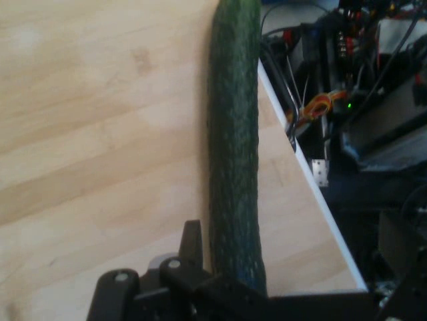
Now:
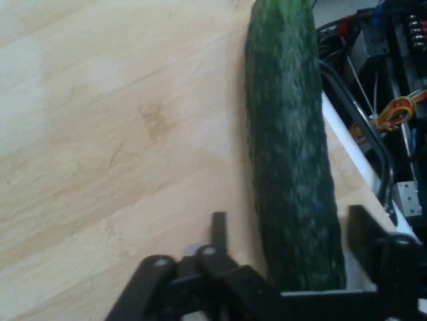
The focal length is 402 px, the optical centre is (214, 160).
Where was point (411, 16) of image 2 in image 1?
[340, 33]
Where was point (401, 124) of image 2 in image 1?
[321, 116]
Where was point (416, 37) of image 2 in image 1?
[341, 49]
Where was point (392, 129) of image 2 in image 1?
[314, 118]
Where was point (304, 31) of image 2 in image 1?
[251, 15]
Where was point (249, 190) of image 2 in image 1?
[202, 117]
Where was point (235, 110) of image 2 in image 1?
[199, 63]
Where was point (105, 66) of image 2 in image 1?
[109, 17]
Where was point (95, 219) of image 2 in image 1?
[93, 121]
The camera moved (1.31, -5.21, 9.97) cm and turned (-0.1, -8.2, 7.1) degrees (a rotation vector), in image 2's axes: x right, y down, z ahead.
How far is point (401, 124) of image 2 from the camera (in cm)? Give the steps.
In image 1: (321, 116)
Lens distortion: small
Corrected for the turn = (321, 116) rotated by (0.1, 8.2, -7.1) degrees = (379, 96)
Parallax in y = 96 - 124 = -28 px
Pixels from centre = 96 - 160 = -64 px
Depth = (focal length × move down - pixels from centre × move ahead) / parallax = (402 × (-5.21) - (-64) × 9.97) / (-28) = (-2094.42 - (-638.08)) / (-28) = -1456.34 / (-28) = 52.0 cm
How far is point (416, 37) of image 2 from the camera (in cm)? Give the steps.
In image 1: (341, 49)
Lens distortion: small
Corrected for the turn = (341, 49) rotated by (0.1, 8.2, -7.1) degrees = (392, 23)
Parallax in x = 392 - 416 = -24 px
Pixels from centre = 392 - 214 = 178 px
Depth = (focal length × move right - pixels from centre × move ahead) / parallax = (402 × 1.31 - 178 × 9.97) / (-24) = (526.62 - 1774.66) / (-24) = -1248.04 / (-24) = 52.0 cm
